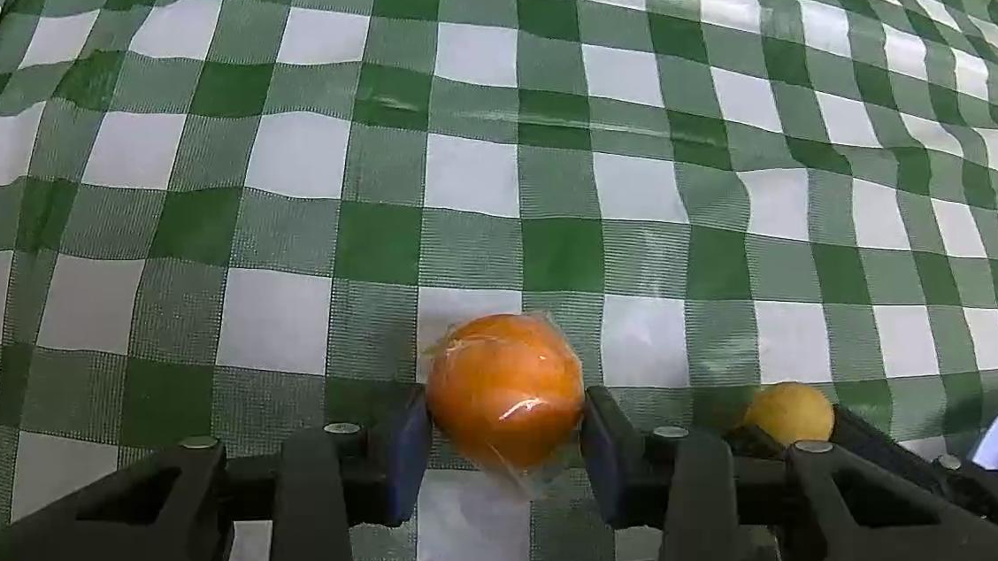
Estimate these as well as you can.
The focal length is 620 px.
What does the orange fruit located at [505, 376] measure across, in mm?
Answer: Maybe 34 millimeters.
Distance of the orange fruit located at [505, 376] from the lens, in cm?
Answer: It's about 12.8 centimeters away.
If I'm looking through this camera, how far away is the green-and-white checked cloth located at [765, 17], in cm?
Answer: It's roughly 26.9 centimeters from the lens.
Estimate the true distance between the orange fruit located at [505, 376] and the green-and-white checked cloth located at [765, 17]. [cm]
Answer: Best guess: 23.1 centimeters.
